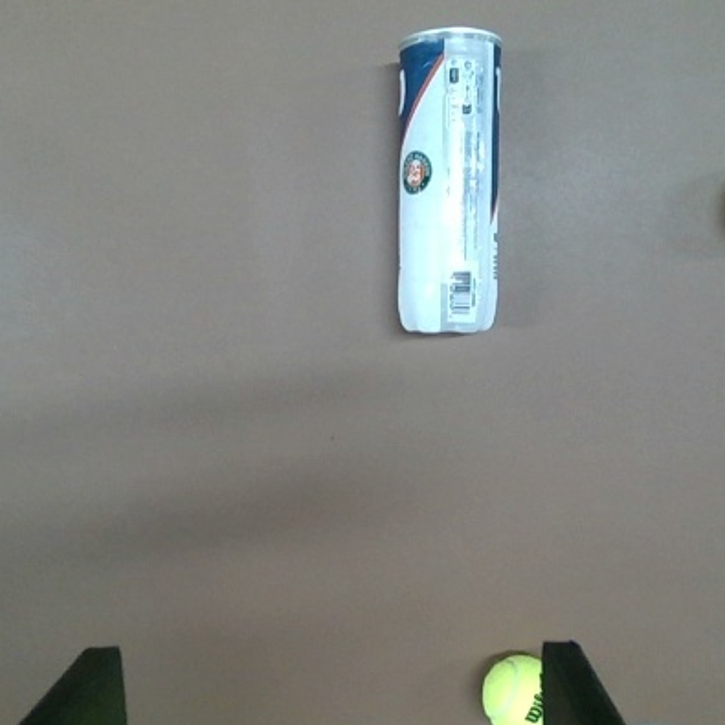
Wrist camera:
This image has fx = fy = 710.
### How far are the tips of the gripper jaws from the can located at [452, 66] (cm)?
~44.2 cm

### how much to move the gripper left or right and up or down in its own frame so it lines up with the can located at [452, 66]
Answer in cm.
right 6.4 cm and up 24.9 cm

